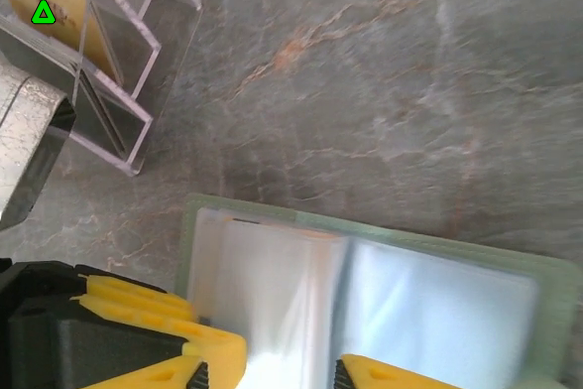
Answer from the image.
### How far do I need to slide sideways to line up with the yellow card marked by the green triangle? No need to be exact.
left by 11 centimeters

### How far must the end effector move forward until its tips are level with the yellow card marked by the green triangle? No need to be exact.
15 centimeters

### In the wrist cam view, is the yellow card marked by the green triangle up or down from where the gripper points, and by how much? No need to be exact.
up by 8 centimeters

